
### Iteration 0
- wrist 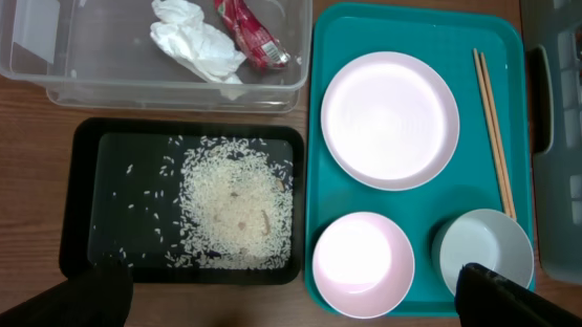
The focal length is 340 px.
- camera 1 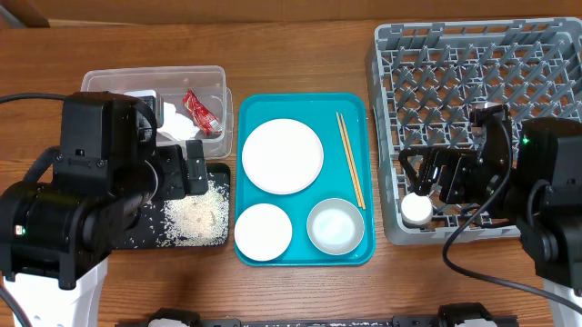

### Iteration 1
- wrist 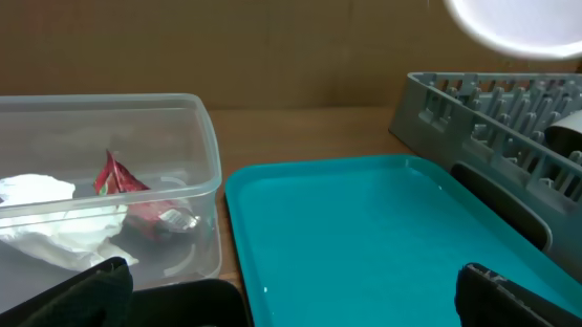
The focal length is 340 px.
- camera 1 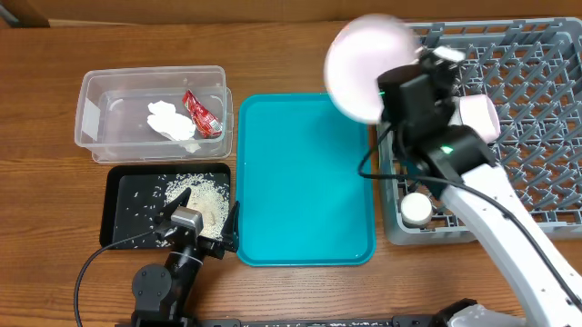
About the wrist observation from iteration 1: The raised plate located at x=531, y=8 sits 30.7 cm from the camera.
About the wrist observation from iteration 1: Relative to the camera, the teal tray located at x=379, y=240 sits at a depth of 35.8 cm.
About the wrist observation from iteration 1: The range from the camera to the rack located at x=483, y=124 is 43.5 cm.
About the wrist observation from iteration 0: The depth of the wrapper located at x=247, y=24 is 43.7 cm.
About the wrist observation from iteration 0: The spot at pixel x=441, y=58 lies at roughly 47.7 cm from the camera.
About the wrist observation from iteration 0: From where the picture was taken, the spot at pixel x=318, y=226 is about 43.8 cm away.
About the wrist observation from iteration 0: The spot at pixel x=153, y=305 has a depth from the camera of 41.4 cm.
